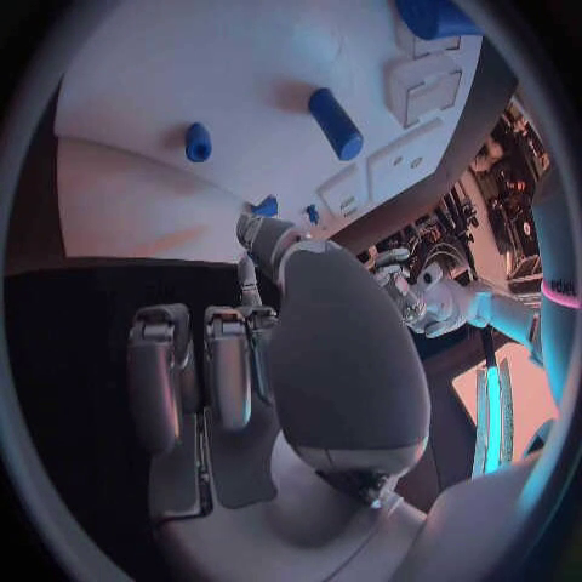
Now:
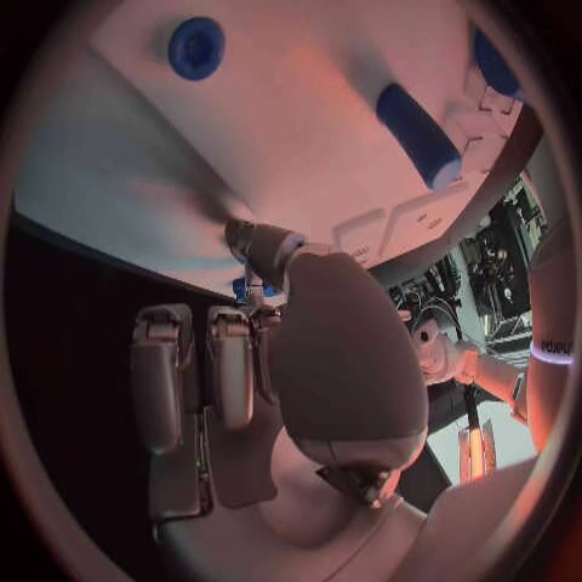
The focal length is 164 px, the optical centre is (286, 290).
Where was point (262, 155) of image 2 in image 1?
[245, 162]
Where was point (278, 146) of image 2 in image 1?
[254, 153]
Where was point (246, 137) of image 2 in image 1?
[232, 157]
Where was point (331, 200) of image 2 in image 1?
[306, 171]
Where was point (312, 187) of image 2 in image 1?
[287, 168]
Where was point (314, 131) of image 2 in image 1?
[275, 136]
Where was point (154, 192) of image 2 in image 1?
[179, 205]
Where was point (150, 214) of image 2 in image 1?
[178, 220]
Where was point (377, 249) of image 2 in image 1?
[365, 197]
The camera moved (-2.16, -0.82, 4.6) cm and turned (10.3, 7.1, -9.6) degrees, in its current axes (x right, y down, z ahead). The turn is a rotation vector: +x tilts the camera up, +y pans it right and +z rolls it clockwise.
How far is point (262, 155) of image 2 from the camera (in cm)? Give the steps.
In image 1: (245, 162)
Lens distortion: too large to triangulate
Estimated depth ≈ 7.4 cm
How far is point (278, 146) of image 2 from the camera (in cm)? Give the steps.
In image 1: (254, 153)
Lens distortion: too large to triangulate
Estimated depth ≈ 7.1 cm
